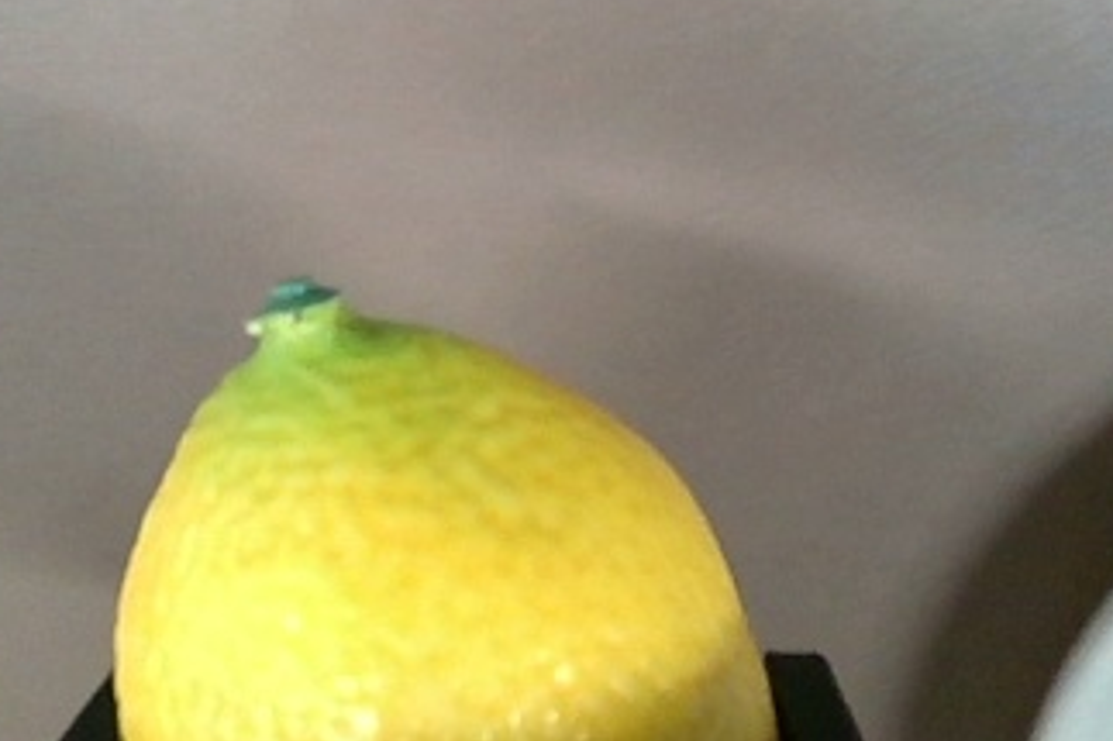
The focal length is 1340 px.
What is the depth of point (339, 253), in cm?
23.5
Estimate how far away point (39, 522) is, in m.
0.244
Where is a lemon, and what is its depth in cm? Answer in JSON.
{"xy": [453, 735], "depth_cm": 11.0}
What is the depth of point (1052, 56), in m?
0.233
